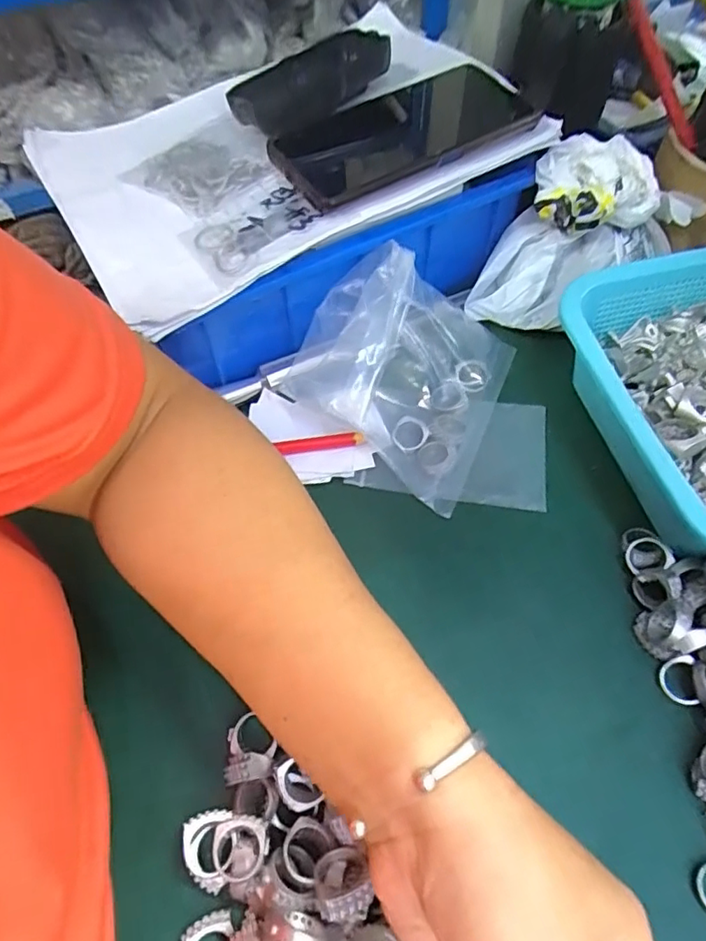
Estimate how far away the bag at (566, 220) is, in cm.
38.6
